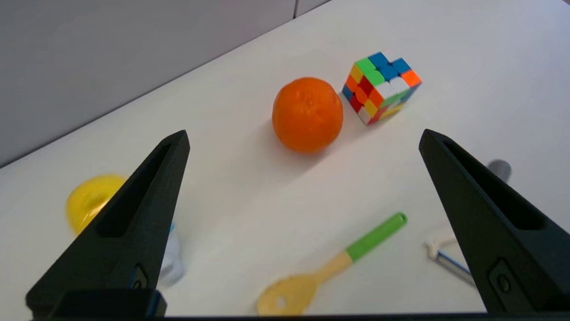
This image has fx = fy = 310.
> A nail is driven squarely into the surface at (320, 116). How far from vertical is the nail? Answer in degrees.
44
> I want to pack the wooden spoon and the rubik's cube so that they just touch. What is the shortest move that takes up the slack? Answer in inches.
4.2
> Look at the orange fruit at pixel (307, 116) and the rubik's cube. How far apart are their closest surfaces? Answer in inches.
1.8
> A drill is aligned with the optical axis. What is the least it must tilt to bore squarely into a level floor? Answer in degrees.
23
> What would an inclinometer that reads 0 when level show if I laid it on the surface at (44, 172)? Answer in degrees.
0
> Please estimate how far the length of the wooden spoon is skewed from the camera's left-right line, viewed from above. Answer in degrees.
28
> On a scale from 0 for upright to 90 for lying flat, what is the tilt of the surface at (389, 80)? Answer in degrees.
89
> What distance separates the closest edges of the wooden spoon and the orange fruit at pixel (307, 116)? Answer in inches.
3.7
